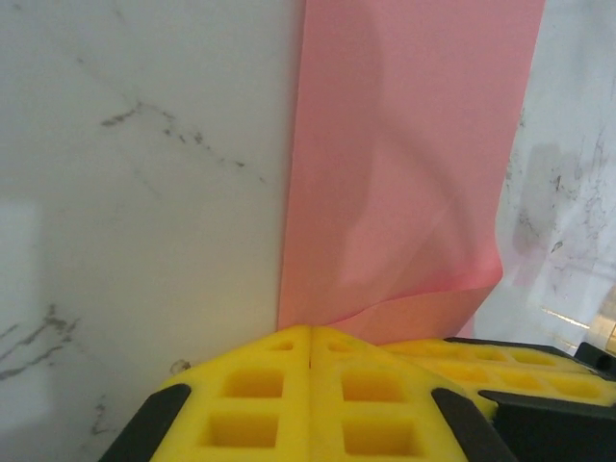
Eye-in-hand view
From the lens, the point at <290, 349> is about 78mm away.
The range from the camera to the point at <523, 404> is 75mm.
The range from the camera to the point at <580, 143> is 180mm.
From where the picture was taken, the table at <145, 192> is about 60mm away.
